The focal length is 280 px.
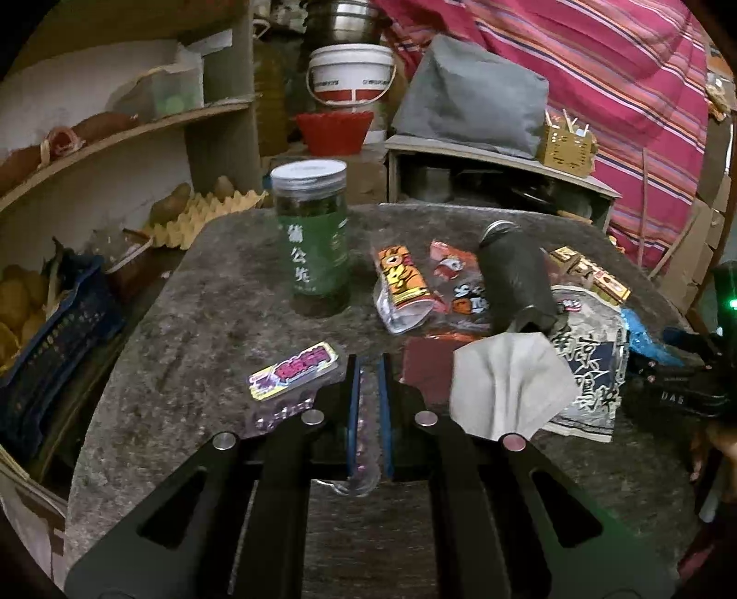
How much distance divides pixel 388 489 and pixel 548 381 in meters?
0.12

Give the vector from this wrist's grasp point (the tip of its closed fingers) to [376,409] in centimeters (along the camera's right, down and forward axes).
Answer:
(0.5, 4.2, 4.8)

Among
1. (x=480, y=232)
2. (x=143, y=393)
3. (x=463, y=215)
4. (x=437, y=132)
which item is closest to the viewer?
(x=143, y=393)

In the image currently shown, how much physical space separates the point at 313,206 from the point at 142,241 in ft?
1.45

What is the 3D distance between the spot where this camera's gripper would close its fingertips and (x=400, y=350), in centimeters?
9.6

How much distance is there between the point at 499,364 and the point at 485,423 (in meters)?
0.04

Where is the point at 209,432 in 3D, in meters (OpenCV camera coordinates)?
(-0.108, 0.094, 0.155)

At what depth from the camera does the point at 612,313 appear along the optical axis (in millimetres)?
176

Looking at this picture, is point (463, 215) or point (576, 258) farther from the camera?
point (463, 215)

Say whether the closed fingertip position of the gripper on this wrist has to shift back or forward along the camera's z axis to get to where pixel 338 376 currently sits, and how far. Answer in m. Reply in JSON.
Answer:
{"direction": "forward", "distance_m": 0.062}

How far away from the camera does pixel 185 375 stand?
189mm

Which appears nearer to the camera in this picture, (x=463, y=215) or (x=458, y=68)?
(x=463, y=215)

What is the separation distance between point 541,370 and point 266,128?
0.89 metres

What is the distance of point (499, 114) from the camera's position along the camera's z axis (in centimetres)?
64.8

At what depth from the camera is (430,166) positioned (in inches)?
32.70

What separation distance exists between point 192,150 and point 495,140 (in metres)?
0.92

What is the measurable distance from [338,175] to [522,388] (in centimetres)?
18.9

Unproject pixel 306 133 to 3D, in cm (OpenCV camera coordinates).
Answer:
(-17.4, -44.3, 69.0)

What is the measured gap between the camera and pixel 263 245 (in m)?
0.34

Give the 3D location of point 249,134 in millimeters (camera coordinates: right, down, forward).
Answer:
(-309, -413, 611)

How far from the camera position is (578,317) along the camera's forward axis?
173 millimetres

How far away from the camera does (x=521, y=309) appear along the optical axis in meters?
0.17

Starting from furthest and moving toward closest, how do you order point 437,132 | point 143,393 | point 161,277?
point 437,132
point 161,277
point 143,393

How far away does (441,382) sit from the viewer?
0.19 m

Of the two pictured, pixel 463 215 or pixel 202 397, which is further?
pixel 463 215

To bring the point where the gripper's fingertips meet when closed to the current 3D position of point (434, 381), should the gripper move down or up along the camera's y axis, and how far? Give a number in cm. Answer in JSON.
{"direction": "down", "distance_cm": 2.6}

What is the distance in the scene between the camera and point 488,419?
136mm
